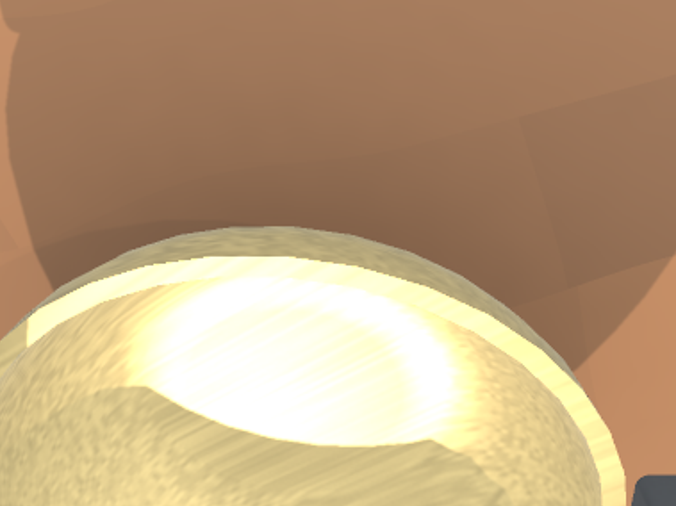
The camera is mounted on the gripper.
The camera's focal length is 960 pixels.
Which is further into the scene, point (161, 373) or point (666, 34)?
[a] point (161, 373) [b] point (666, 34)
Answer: [a]
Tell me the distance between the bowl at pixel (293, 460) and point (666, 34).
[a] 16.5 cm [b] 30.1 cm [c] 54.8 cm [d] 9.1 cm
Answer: [d]
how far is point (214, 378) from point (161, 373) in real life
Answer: 0.9 cm.
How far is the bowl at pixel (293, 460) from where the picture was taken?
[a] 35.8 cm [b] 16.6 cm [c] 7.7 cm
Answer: [b]
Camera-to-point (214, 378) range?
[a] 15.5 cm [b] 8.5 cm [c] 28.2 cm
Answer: [a]
